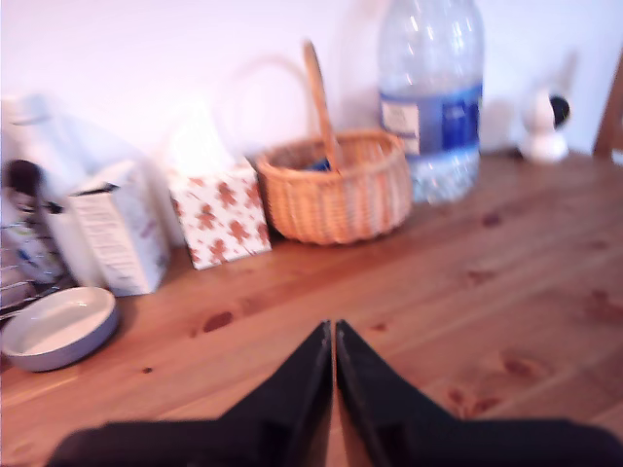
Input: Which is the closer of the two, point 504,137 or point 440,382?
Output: point 440,382
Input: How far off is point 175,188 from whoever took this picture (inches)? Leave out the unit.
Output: 22.8
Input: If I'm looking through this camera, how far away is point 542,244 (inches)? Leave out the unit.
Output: 22.7
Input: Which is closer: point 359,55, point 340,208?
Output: point 340,208
